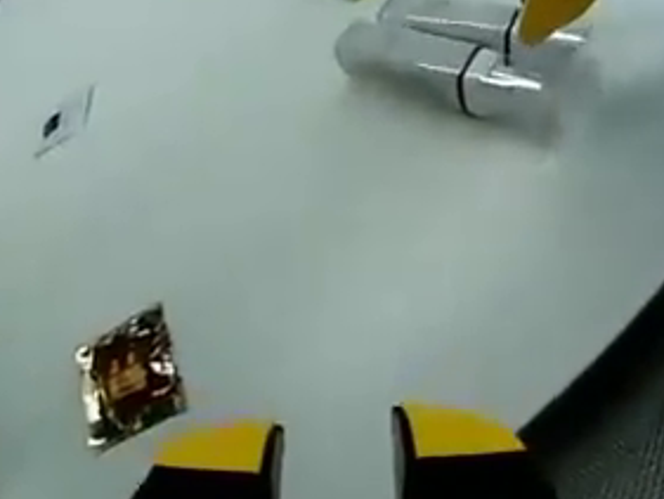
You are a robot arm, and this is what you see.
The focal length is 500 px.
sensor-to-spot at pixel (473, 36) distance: 23.3 cm
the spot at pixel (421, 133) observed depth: 24.9 cm
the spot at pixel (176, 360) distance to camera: 23.6 cm
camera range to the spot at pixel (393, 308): 21.2 cm
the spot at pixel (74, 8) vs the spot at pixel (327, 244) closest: the spot at pixel (327, 244)
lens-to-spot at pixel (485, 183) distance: 22.3 cm
